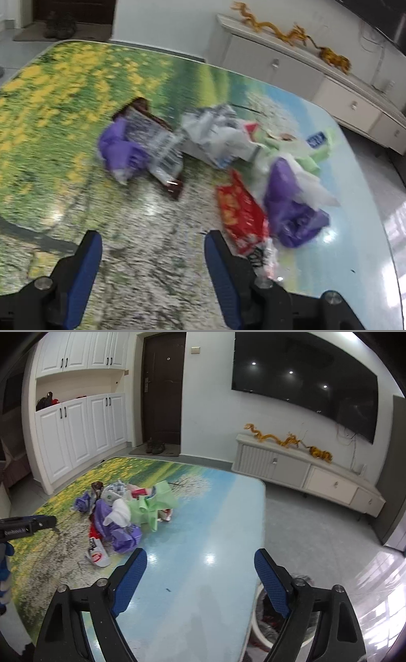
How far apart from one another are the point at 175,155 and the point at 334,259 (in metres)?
0.201

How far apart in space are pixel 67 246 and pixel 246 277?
0.135 metres

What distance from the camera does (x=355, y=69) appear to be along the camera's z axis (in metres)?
1.462

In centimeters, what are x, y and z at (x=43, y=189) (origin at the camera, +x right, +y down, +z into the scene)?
(-13.3, 2.1, 17.5)

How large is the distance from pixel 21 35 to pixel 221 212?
6.878 feet

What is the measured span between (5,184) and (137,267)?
0.136 m

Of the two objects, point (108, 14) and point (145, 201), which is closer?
point (145, 201)

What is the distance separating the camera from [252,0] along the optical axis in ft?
3.925

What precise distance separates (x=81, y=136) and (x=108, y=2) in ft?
6.611

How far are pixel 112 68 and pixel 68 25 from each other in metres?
1.594

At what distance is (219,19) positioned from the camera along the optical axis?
1.138 m

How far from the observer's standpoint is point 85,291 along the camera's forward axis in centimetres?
7.6

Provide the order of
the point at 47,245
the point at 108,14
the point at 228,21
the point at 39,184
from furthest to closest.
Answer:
the point at 108,14 → the point at 228,21 → the point at 39,184 → the point at 47,245

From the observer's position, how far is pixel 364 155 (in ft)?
5.186

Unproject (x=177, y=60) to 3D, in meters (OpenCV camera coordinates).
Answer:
(-0.041, -0.192, 0.425)

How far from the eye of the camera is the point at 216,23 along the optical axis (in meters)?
1.221

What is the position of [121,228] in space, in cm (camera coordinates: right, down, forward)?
(-6.2, 4.9, 17.9)

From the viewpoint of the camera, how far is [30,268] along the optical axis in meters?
0.130

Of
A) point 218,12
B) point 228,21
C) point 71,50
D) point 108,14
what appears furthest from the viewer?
point 108,14

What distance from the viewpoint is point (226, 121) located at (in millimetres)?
232

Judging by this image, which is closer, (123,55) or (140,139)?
(140,139)

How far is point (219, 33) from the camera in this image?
3.744 feet

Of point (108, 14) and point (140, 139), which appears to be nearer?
point (140, 139)
